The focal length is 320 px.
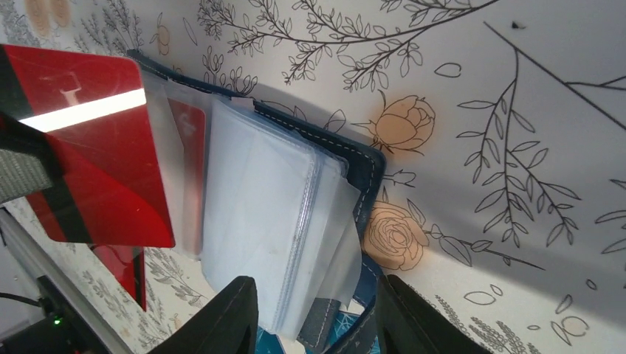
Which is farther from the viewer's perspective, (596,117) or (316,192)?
(316,192)

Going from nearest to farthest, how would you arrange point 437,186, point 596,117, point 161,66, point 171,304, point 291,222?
1. point 596,117
2. point 437,186
3. point 291,222
4. point 161,66
5. point 171,304

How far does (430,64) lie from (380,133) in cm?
2.5

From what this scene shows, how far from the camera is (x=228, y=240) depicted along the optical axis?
5.78 inches

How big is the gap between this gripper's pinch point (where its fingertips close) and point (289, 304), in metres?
0.047

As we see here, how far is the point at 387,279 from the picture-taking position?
88 mm

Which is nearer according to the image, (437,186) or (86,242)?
(437,186)

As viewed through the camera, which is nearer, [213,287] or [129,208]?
[129,208]

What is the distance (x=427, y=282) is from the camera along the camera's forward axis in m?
0.109

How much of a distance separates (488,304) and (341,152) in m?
0.067

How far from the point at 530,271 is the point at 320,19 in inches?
3.95

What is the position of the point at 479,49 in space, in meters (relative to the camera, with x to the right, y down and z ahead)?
(0.043, -0.034, 0.082)

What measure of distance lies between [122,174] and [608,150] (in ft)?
0.481

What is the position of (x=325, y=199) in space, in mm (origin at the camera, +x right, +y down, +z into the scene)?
(4, 7, 109)

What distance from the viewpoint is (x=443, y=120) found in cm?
9.2

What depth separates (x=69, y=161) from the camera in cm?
11.3

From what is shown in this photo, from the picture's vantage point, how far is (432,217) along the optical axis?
0.333ft

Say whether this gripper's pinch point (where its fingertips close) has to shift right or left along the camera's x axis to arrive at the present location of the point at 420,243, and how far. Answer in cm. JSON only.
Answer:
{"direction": "right", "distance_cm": 3.4}

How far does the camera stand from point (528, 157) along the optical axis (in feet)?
0.269

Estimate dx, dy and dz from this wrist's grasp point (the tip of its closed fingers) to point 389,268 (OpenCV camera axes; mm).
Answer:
(26, -1, 21)

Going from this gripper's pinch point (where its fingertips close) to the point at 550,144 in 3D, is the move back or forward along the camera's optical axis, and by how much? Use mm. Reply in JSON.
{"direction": "back", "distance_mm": 17}

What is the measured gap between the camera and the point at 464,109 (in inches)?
3.45

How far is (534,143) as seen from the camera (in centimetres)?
8.0

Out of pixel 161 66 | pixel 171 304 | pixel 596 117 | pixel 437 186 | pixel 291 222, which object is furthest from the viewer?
pixel 171 304

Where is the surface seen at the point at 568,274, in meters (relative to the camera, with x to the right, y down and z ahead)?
(0.068, 0.025, 0.084)

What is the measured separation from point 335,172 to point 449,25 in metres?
0.053

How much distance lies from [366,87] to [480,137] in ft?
0.123
